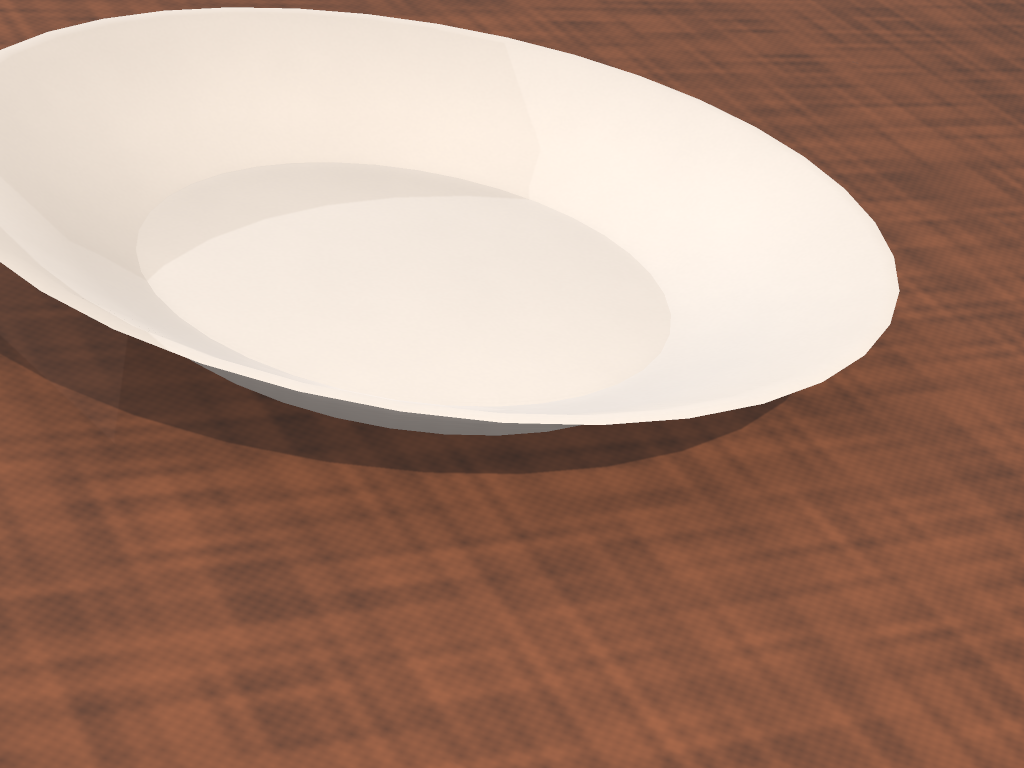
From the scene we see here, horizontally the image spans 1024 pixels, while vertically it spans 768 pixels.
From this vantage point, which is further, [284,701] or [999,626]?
[999,626]

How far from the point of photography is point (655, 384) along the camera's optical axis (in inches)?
15.60

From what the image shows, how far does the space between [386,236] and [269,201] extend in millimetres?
25

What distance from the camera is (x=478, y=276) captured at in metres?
0.431

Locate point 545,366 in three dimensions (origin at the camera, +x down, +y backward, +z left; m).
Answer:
(-0.003, -0.402, -0.006)

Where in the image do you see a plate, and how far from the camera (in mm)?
(426, 221), 450 mm

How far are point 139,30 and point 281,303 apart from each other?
0.091 metres

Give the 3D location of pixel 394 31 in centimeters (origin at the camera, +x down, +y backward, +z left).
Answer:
(-7.8, -49.3, 2.6)

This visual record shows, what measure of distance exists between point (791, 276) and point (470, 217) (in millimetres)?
68

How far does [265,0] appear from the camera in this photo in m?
0.563

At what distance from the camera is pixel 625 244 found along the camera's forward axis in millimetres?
456

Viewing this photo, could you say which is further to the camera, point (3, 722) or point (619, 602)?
point (619, 602)

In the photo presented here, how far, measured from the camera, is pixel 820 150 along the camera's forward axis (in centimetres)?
53.7

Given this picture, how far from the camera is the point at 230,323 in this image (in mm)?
396

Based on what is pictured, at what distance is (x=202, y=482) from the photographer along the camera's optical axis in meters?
0.355

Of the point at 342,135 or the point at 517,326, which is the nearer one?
the point at 517,326

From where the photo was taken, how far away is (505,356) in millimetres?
403

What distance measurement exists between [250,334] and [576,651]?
3.80 inches
